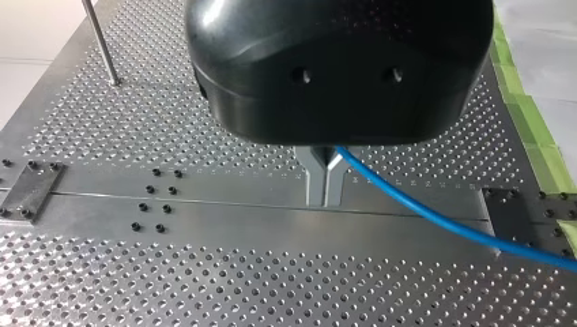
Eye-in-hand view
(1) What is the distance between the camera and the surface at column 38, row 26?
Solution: The camera is 1.679 m from the surface at column 38, row 26.
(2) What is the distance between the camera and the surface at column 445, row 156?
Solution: 0.608 m from the camera.
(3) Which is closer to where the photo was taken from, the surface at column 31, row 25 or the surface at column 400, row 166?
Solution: The nearer one is the surface at column 400, row 166.
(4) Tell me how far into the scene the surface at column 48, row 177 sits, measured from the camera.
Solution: About 0.562 m.
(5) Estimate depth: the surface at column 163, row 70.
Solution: 0.731 m.
